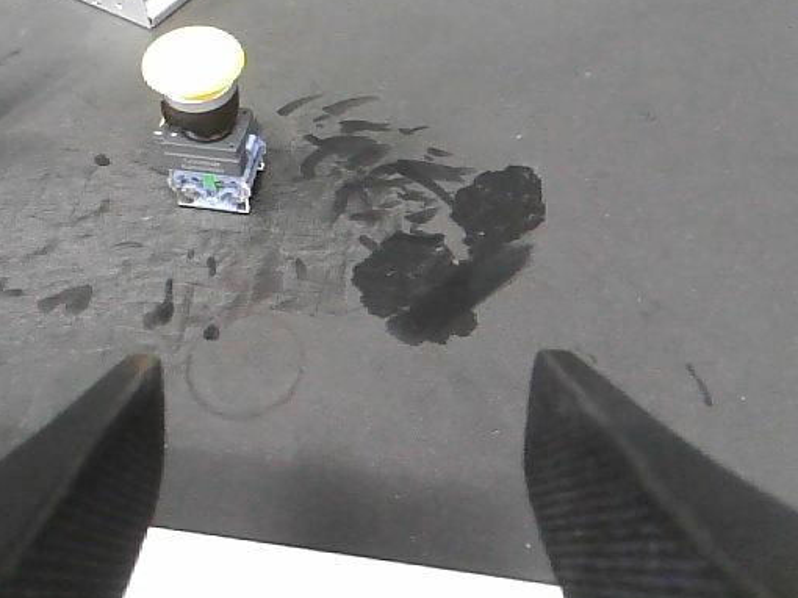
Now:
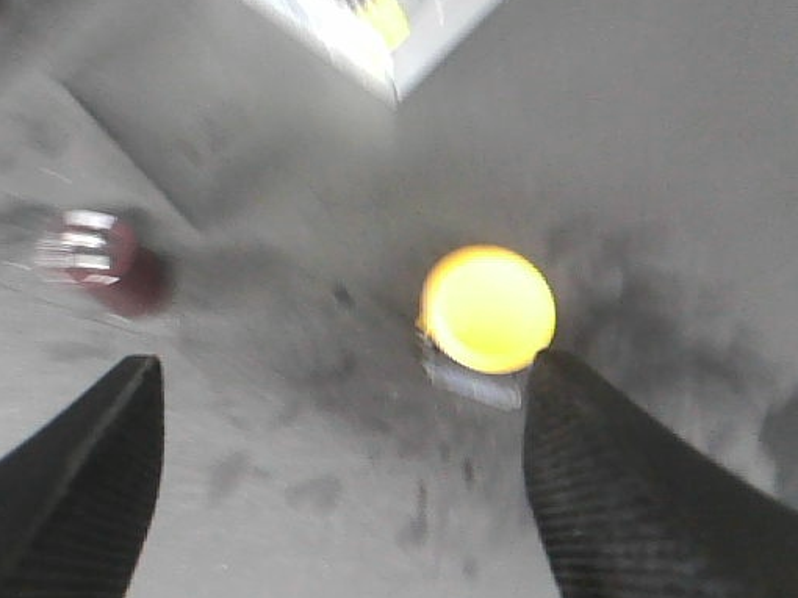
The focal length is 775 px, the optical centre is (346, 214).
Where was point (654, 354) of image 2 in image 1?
[364, 168]
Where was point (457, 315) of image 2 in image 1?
[165, 61]
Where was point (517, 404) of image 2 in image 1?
[253, 214]
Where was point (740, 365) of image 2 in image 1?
[430, 167]
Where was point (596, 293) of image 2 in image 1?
[317, 136]
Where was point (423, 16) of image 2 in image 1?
out of view
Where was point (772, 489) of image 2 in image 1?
[462, 242]
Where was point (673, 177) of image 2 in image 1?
[372, 62]
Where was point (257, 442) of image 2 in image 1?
[13, 270]
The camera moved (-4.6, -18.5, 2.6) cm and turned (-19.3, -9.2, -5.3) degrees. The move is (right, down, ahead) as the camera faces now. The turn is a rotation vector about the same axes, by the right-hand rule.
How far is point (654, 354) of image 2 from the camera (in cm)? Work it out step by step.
Same point in image 1: (364, 168)
Lens distortion: small
Without the rotation = (364, 168) rotated by (19.3, 9.2, 5.3) degrees = (516, -106)
Disparity in y = -106 - 354 = -460 px
Pixels from centre = -106 - 214 = -320 px
Depth = (focal length × move down - pixels from centre × move ahead) / disparity = (775 × (-18.5) - (-320) × 2.6) / (-460) = (-14337.5 - (-832)) / (-460) = -13505.5 / (-460) = 29.4 cm
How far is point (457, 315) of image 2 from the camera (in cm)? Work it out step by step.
Same point in image 1: (165, 61)
Lens distortion: small
Without the rotation = (165, 61) rotated by (19.3, 9.2, 5.3) degrees = (307, -247)
Disparity in y = -247 - 315 = -562 px
Pixels from centre = -247 - 214 = -461 px
Depth = (focal length × move down - pixels from centre × move ahead) / disparity = (775 × (-18.5) - (-461) × 2.6) / (-562) = (-14337.5 - (-1198.6)) / (-562) = -13138.9 / (-562) = 23.4 cm
